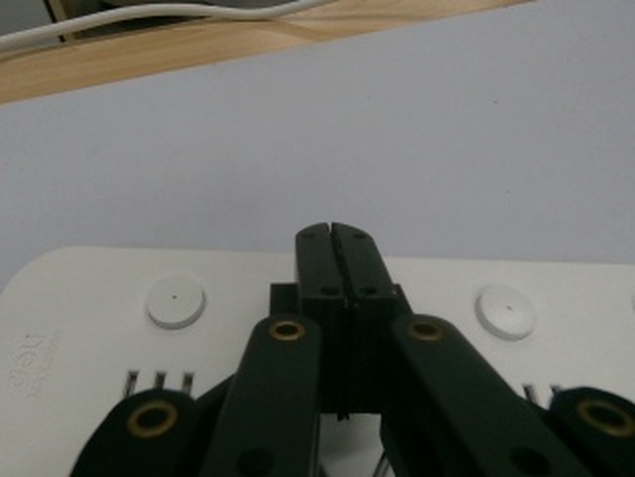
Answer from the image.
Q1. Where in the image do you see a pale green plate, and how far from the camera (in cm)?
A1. No pale green plate in this image.

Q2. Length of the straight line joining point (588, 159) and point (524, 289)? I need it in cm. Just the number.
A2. 11.9

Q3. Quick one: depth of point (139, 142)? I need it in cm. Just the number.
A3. 19.0

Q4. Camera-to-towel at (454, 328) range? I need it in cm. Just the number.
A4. Towel not found.

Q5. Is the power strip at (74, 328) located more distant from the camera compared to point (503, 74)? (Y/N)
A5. N.

